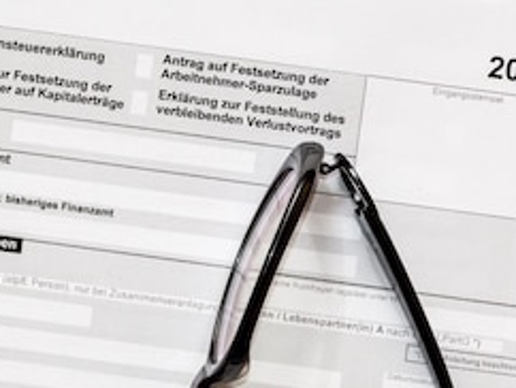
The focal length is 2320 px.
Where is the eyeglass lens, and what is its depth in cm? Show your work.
Location: (252, 261)
Edge pixels: (214, 359), (288, 169)
Apparent span = √((288 - 214)² + (359 - 169)²) = 204 px
Physical span ≈ 5.1 cm
Distance = focal length · physical span / apparent span = 2320 · 5.1 / 204 = 58.0 cm
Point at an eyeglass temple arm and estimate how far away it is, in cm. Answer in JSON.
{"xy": [436, 367], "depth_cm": 57.5}
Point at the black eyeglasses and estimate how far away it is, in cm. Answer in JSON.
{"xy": [233, 369], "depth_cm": 56.9}
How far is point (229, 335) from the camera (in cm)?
57.3
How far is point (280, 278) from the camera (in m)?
0.582
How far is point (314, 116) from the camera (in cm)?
58.4
